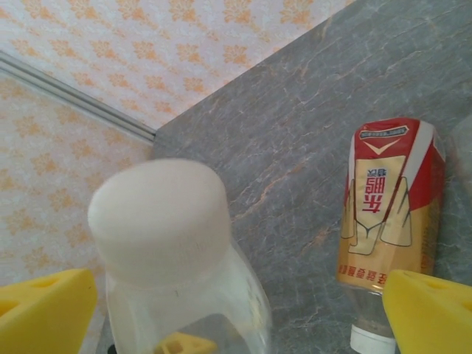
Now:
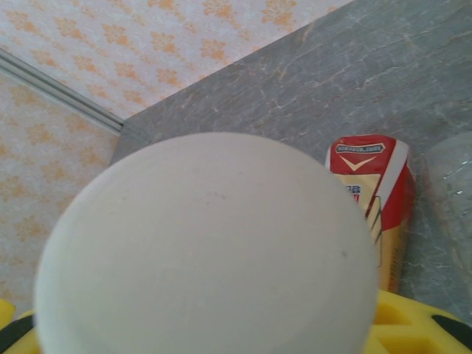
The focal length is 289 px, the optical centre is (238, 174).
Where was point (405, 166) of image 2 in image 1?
[432, 146]
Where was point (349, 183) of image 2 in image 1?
[374, 167]
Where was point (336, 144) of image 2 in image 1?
[360, 130]
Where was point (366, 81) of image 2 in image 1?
[388, 68]
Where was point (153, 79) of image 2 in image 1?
[180, 88]
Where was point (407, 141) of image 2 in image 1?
[434, 122]
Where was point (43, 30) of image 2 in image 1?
[81, 54]
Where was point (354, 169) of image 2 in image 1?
[378, 153]
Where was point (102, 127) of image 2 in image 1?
[137, 139]
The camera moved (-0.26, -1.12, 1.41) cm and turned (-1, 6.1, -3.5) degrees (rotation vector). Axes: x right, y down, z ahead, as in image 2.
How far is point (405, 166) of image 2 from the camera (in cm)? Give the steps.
Same point in image 1: (432, 146)
Lens distortion: small
With the camera's turn undone = (432, 146) rotated by (1, -6.1, 3.5) degrees = (392, 153)
Parallax in x = 392 − 405 = -13 px
Pixels from centre = 392 − 238 = 154 px
Depth = (focal length × move right − pixels from centre × move ahead) ÷ parallax = (289 × (-0.26) − 154 × 1.41) ÷ (-13) = (-75.14 − 217.14) ÷ (-13) = -292.28 ÷ (-13) = 22.5 cm
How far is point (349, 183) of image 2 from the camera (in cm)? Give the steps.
Same point in image 1: (374, 167)
Lens distortion: small
With the camera's turn undone = (374, 167) rotated by (1, -6.1, 3.5) degrees = (338, 169)
Parallax in y = 169 − 183 = -14 px
Pixels from centre = 169 − 174 = -5 px
Depth = (focal length × move down − pixels from centre × move ahead) ÷ parallax = (289 × (-1.12) − (-5) × 1.41) ÷ (-14) = (-323.68 − (-7.05)) ÷ (-14) = -316.63 ÷ (-14) = 22.6 cm
